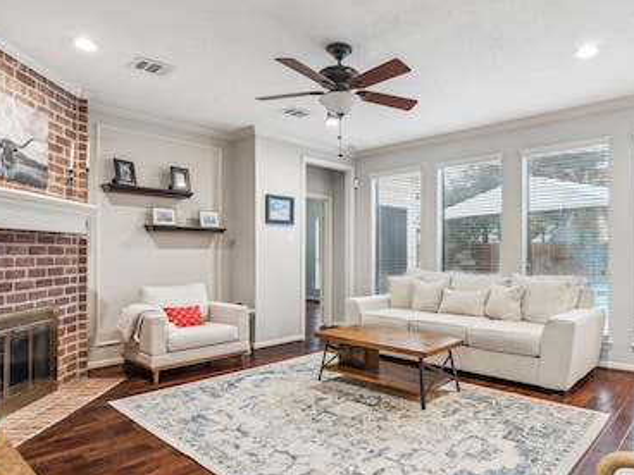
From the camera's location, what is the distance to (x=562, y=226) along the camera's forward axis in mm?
4486

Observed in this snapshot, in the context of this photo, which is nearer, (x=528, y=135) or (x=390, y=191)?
(x=528, y=135)

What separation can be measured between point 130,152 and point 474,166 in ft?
12.7

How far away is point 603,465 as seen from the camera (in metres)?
1.15

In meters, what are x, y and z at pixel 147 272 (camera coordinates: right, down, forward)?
(-1.77, 0.39, 5.05)

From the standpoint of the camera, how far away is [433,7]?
267 cm

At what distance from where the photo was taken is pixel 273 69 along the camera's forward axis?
3695 mm

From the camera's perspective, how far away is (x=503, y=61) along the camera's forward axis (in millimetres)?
3334

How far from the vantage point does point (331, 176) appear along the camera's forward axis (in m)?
7.01

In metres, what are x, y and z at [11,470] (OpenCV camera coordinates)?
(-0.83, 0.64, 1.32)

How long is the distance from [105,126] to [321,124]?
2.21 meters

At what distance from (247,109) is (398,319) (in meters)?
2.66

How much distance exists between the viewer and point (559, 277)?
415cm

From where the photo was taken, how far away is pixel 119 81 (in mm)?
4151

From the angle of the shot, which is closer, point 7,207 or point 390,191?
point 7,207

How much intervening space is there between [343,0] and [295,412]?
8.82 ft

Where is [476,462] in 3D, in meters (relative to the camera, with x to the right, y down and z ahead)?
(0.88, 1.23, 2.34)

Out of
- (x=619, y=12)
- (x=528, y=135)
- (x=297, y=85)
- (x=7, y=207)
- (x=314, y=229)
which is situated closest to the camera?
(x=619, y=12)

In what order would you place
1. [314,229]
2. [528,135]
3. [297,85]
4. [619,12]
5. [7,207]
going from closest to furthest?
1. [619,12]
2. [7,207]
3. [297,85]
4. [528,135]
5. [314,229]

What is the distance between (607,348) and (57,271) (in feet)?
16.8

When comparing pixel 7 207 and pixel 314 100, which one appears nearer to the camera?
pixel 7 207

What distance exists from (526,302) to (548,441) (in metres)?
1.82

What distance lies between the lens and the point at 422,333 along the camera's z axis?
4.21 metres
